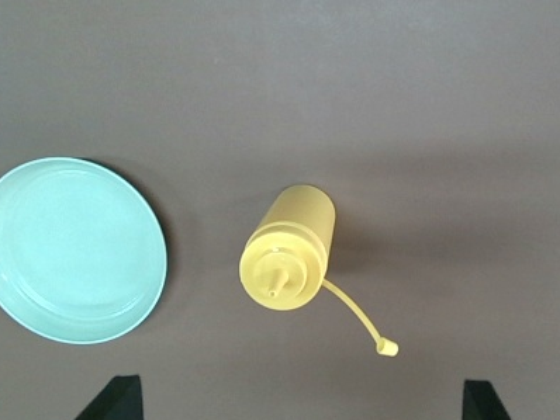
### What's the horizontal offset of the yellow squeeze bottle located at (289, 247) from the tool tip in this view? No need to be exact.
Around 3 centimeters left.

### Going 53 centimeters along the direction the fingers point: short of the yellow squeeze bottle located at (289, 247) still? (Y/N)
N.

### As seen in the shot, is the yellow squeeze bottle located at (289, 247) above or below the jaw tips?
In the shot, the yellow squeeze bottle located at (289, 247) is above the jaw tips.

